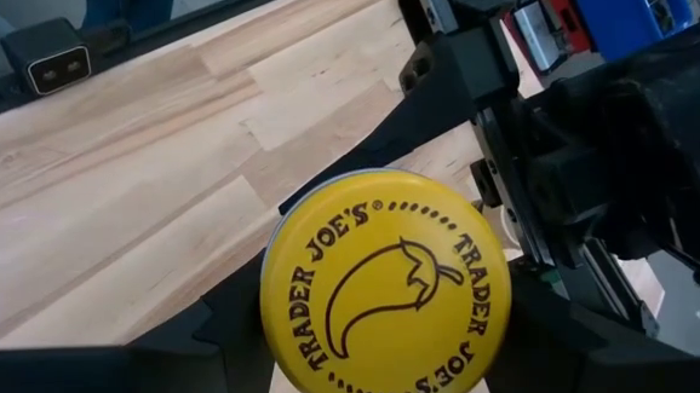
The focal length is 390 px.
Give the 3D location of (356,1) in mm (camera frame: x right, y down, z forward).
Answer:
(8, -252, 511)

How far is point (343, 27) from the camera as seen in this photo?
0.489 m

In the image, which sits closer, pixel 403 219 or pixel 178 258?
pixel 403 219

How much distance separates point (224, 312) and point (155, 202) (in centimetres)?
30.6

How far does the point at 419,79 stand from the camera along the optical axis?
0.139 meters

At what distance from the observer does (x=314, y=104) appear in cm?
44.2

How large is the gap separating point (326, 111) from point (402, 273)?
1.293 feet

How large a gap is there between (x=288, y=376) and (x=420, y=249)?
35 mm

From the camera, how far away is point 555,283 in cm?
14.4

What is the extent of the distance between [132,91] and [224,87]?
0.277ft

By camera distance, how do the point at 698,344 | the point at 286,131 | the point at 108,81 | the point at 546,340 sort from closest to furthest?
the point at 546,340, the point at 108,81, the point at 286,131, the point at 698,344

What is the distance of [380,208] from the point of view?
0.240 ft

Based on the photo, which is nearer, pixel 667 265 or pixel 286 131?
pixel 286 131

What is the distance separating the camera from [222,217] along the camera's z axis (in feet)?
1.190

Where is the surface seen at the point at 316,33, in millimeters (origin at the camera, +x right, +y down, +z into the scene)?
(-40, -194, 466)

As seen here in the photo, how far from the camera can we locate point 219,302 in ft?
0.235

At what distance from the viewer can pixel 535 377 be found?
7.2 cm

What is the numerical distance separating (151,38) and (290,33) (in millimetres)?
149

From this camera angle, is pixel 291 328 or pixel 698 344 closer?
pixel 291 328

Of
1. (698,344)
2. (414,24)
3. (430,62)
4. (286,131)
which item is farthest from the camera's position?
(698,344)

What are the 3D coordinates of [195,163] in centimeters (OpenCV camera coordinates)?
(-14.4, -3.0, 36.0)

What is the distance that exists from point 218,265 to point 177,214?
0.058 m

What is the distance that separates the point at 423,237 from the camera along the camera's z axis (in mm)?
73
